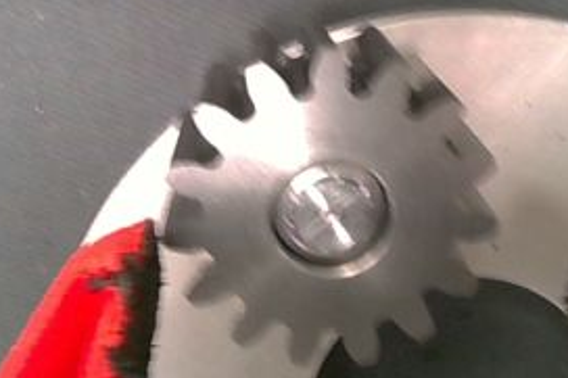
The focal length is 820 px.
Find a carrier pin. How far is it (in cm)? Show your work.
Position in the image: (333, 209)
Opposite edges: (275, 206), (386, 225)
Size in pixels = √((386 - 275)² + (225 - 206)²) = 113 px
True size ≈ 1.3 cm
Distance = focal length · true size / size in pixels = 820 · 1.3 / 113 = 9.4 cm
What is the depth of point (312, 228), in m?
0.095
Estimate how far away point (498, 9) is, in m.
0.127
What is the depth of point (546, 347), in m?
0.141
